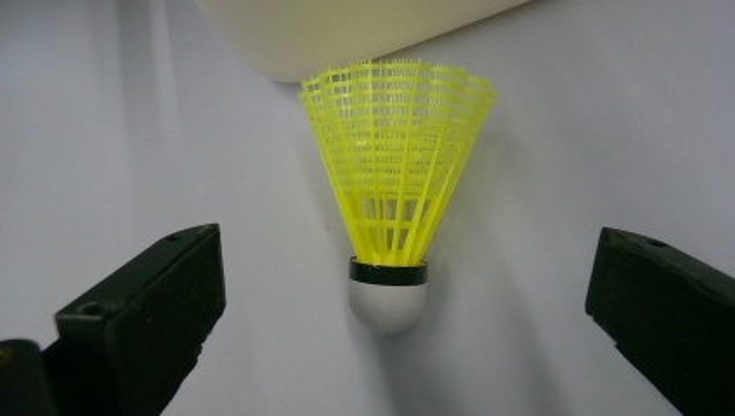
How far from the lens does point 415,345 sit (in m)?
0.134

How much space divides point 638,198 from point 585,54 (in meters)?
0.065

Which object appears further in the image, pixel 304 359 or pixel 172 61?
pixel 172 61

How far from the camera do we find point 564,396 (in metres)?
0.121

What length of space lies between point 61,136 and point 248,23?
138 millimetres

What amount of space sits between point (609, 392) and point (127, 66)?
26.2 centimetres

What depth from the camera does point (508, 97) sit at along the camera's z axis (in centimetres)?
15.8

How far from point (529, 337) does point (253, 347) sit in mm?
101

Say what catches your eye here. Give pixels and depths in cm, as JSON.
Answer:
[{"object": "shuttlecock", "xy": [394, 200], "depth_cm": 12.2}]

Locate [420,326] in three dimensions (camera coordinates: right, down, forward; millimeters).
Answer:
(19, 43, 136)

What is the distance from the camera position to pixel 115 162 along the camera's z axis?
185 mm

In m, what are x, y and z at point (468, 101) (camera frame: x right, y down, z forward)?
(0.032, -0.033, 0.117)

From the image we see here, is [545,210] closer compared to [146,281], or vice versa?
[146,281]

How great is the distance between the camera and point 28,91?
0.693 feet

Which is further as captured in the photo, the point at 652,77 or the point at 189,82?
the point at 189,82

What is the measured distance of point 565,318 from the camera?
0.421 ft

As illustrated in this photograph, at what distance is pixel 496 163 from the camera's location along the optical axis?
150mm

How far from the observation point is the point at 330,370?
137mm
